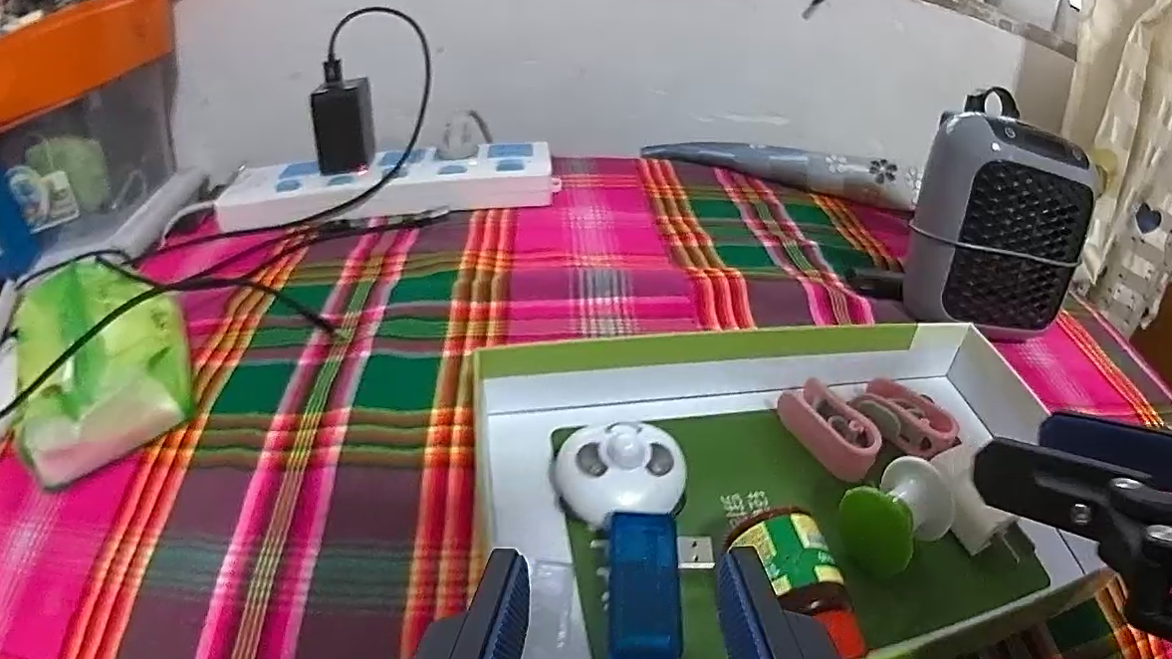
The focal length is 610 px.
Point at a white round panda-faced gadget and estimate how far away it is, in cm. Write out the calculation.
Pixel: (622, 465)
Opposite edges: (555, 488), (683, 456)
Span in the image = sqrt((683 - 555)**2 + (488 - 456)**2) = 132 px
Real span ~ 4.6 cm
Depth = focal length * real span / span in the image = 610 * 4.6 / 132 = 21.3 cm
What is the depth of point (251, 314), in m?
0.30
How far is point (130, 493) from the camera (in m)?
0.20
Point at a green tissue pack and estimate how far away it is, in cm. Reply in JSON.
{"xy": [124, 388], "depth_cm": 19.9}
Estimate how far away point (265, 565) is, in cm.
18.8
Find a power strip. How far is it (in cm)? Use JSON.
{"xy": [507, 172], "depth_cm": 39.4}
